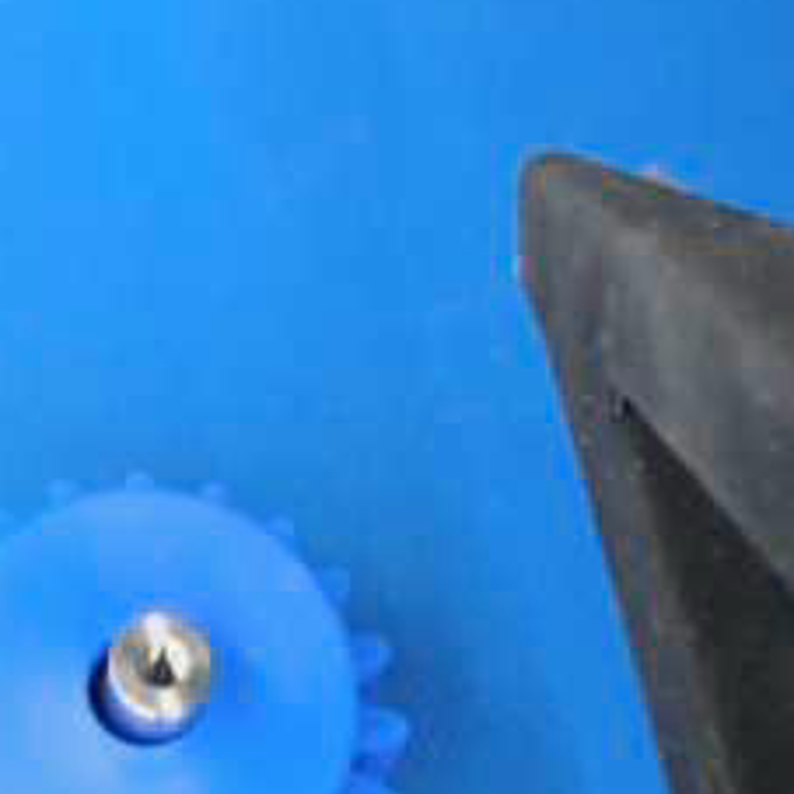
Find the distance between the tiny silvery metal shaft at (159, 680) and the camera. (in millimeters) Approximately 253 mm
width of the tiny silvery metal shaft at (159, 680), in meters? Approximately 0.012 m
